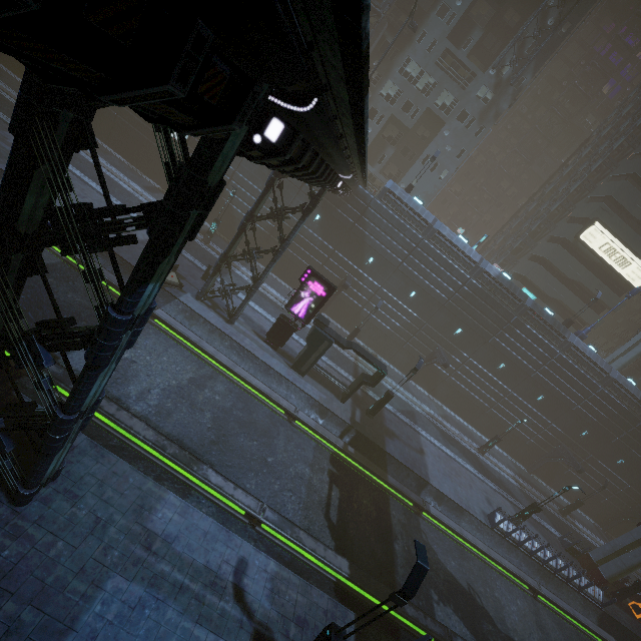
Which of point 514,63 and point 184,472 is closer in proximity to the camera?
point 184,472

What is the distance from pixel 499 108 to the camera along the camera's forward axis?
37.8 metres

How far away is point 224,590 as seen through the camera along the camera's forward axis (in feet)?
31.7

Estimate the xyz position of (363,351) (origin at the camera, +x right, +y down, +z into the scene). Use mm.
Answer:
(2845, 2042, 21422)

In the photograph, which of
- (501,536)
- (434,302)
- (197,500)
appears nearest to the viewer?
(197,500)

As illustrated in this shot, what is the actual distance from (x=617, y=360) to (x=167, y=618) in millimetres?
45205

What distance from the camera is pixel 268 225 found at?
31.8m

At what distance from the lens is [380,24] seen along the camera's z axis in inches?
1396

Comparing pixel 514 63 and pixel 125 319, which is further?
pixel 514 63

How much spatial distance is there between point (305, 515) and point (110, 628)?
8.55 m

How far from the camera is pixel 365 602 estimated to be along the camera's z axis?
1323 centimetres

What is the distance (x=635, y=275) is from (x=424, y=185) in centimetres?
2768

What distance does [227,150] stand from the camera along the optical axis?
5160mm

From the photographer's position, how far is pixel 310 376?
2244 cm

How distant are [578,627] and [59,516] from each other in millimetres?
31175

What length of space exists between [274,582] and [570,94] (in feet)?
263

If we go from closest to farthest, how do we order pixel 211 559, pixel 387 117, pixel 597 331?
pixel 211 559, pixel 387 117, pixel 597 331

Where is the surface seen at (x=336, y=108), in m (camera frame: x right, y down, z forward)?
(0.35, -4.80, 7.27)

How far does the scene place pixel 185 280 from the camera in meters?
21.6

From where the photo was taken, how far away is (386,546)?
16438 mm

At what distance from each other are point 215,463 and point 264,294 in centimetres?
1642

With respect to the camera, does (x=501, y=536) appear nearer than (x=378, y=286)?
Yes

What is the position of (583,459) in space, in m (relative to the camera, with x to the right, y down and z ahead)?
(29.38, 15.50, 35.81)
